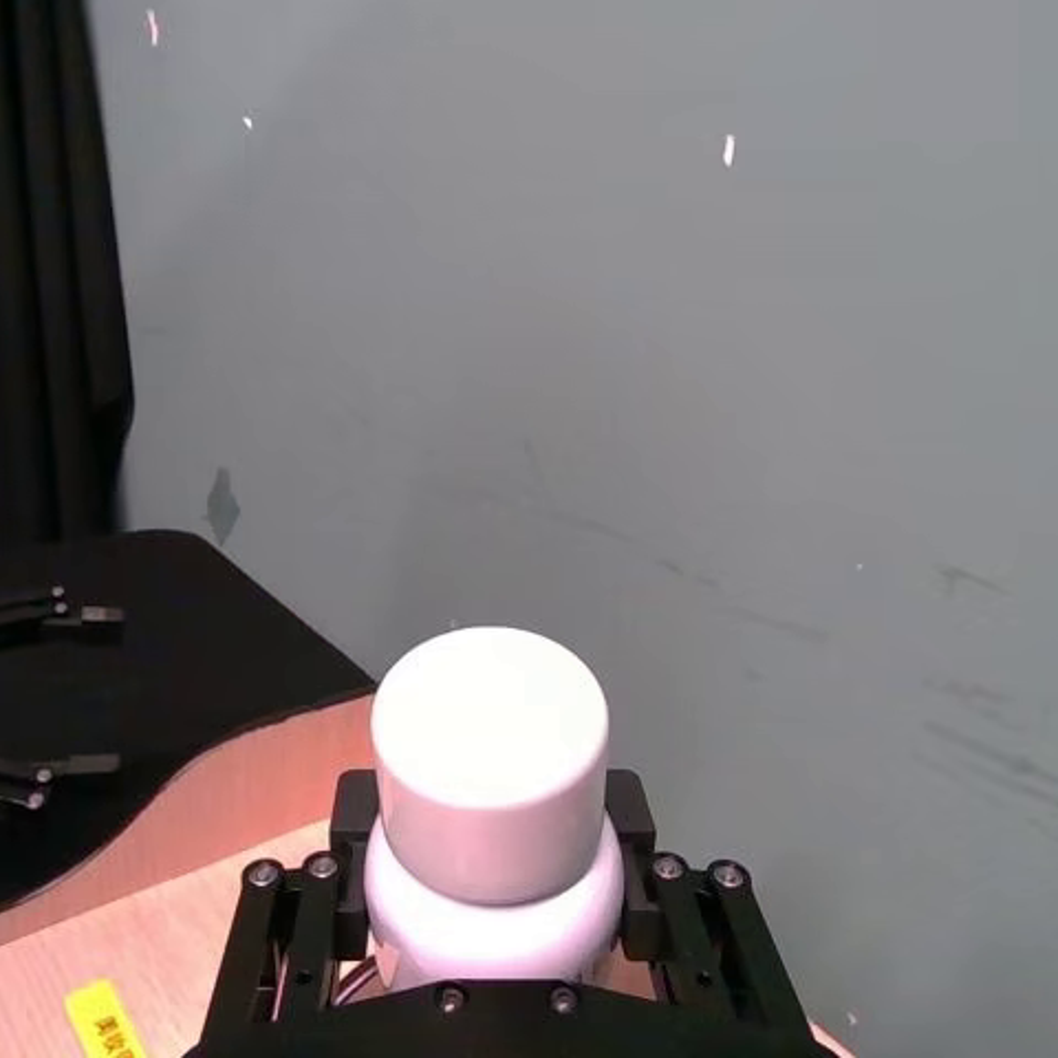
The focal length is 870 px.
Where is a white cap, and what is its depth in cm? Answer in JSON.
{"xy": [490, 726], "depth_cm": 12.2}
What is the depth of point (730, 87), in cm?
35.1
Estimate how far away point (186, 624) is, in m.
0.685
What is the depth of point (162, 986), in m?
0.281
